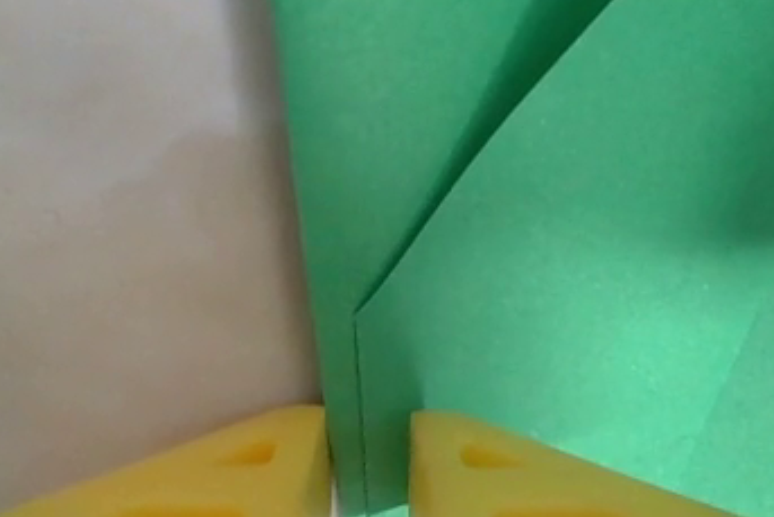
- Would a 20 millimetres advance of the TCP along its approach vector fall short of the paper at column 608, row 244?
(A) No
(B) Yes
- (A)
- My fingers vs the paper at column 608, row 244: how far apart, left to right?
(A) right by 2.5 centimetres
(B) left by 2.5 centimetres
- (A)
